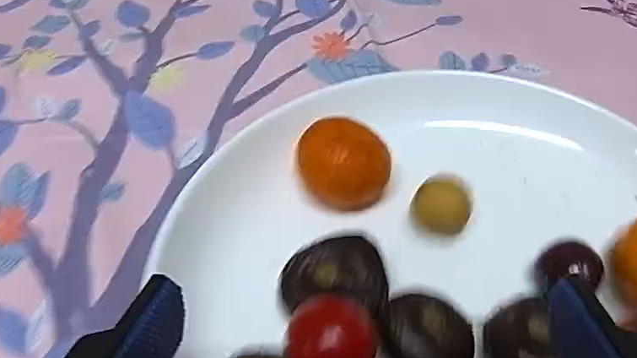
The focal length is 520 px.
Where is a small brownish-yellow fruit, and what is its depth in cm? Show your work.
Location: (439, 208)
Edges: (411, 205), (471, 205)
Size in the image = 471 − 411 = 60 px
Actual size ≈ 2.6 cm
Depth = focal length × actual size ÷ size in the image = 520 × 2.6 ÷ 60 = 22.5 cm
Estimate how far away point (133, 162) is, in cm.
26.6
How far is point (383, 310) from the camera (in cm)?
17.8
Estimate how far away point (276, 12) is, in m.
0.372
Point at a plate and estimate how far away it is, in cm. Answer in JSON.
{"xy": [547, 163], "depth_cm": 26.3}
